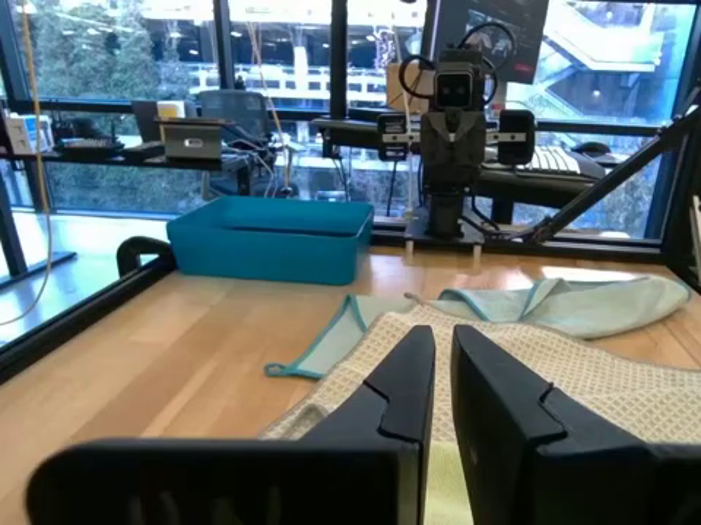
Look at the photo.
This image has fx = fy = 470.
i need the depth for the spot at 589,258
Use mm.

About 714 millimeters.

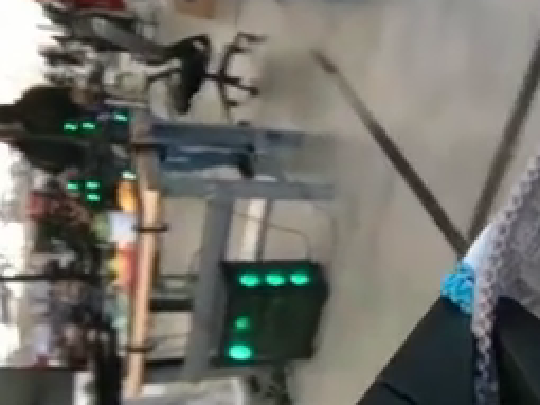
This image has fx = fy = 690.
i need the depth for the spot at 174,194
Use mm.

About 3162 millimeters.

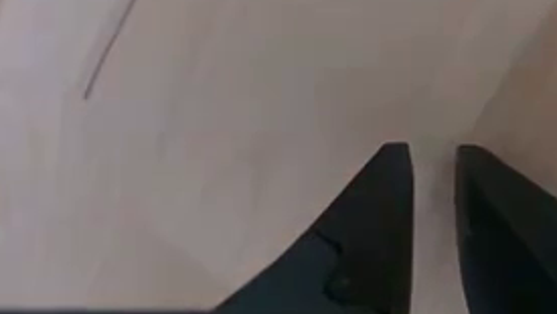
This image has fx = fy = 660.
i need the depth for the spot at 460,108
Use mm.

About 107 millimeters.

